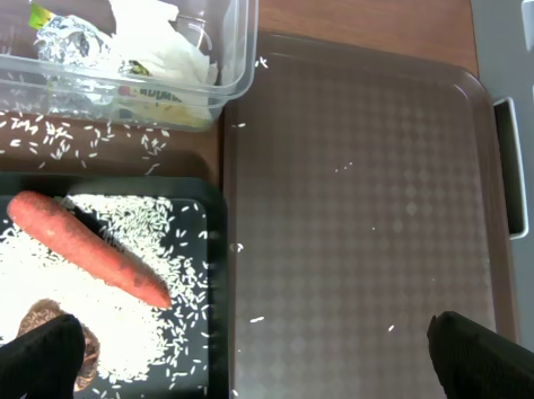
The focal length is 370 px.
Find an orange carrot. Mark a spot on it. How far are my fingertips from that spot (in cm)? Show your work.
Where the fingertips would meet: at (254, 332), depth ≈ 9.5 cm
Orange carrot: at (35, 212), depth ≈ 25.0 cm
Forward = object depth - fingertip depth = 25.0 - 9.5 = 15.5 cm
Right of the fingertips ≈ -15.2 cm
Down from the fingertips ≈ -2.7 cm
Total distance = √(forward² + right² + down²) = √(15.5² + (-15.2)² + (-2.7)²) = 21.9 cm
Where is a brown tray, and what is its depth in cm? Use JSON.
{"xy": [364, 185], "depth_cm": 35.6}
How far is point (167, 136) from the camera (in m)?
0.316
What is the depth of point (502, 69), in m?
0.399
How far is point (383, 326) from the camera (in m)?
0.337
